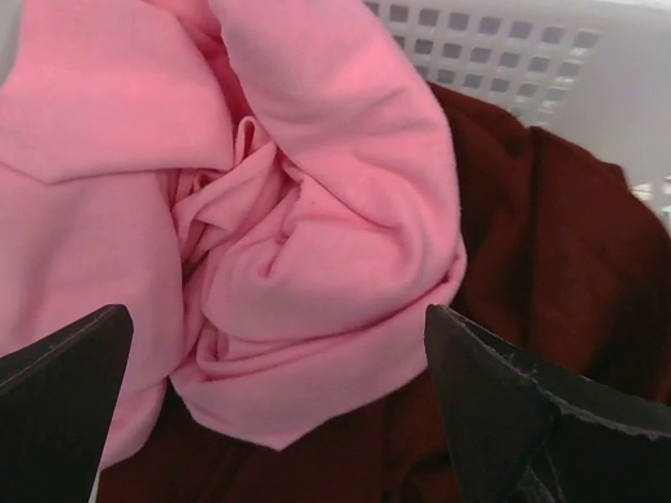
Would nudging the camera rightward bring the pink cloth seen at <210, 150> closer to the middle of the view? No
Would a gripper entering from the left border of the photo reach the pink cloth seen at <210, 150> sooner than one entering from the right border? Yes
